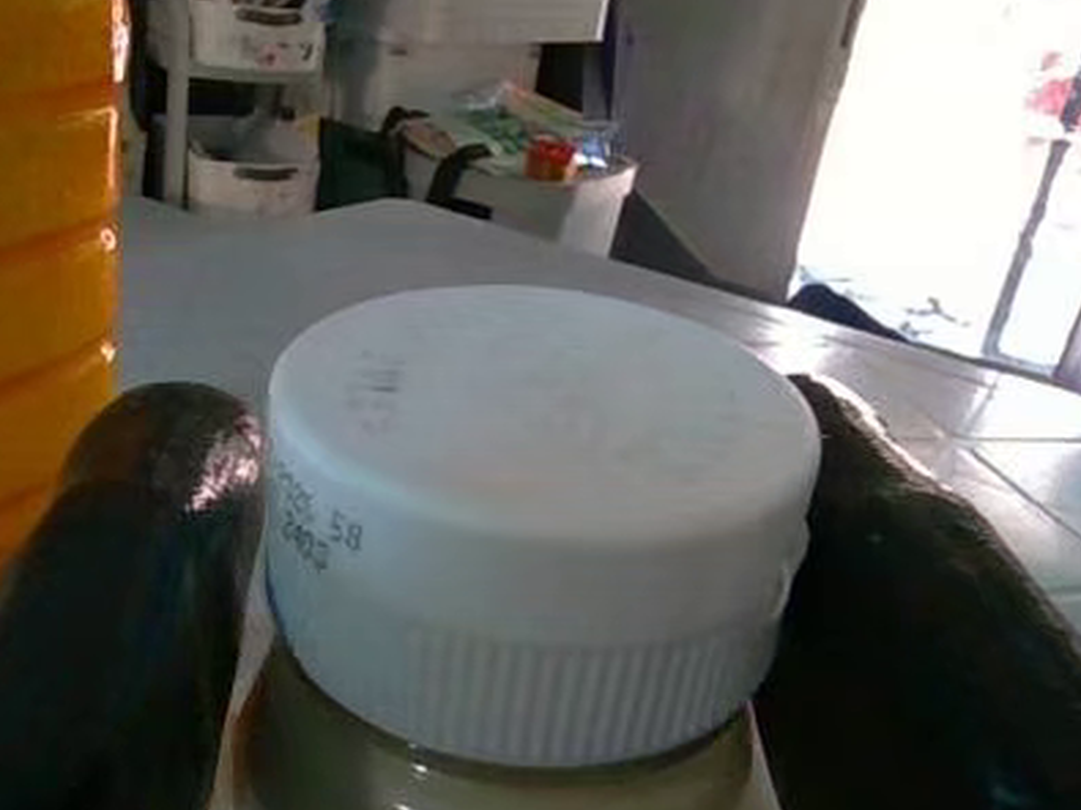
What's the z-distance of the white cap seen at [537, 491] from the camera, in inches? 2.5 inches
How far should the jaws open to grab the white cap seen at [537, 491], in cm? 3.4 centimetres
